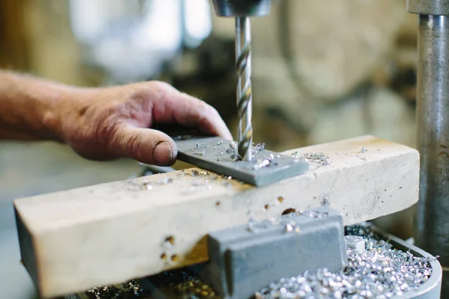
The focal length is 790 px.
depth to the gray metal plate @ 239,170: 65.0 centimeters
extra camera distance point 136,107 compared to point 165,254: 24.1 centimeters
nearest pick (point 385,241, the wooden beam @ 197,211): the wooden beam @ 197,211
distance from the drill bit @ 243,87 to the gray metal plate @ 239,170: 7.4 centimeters
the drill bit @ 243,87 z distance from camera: 67.4 centimeters
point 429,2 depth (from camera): 73.3 centimeters
